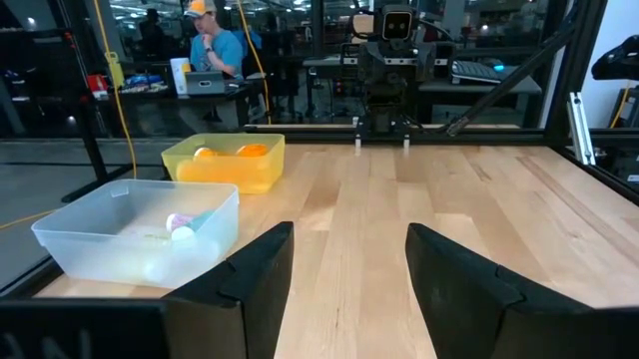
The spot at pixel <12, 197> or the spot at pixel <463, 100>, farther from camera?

As for the spot at pixel <12, 197> and the spot at pixel <463, 100>, the farther away is the spot at pixel <12, 197>.

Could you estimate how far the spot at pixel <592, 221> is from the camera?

The spot at pixel <592, 221> is at a depth of 42.5 centimetres.

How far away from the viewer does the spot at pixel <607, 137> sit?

The z-distance from the camera to the spot at pixel <607, 137> is 69.2 centimetres.

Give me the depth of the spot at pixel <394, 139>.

The camera sees the spot at pixel <394, 139> at a depth of 73.6 centimetres.

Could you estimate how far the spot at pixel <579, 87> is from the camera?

Looking through the camera, the spot at pixel <579, 87> is about 64.3 centimetres away.

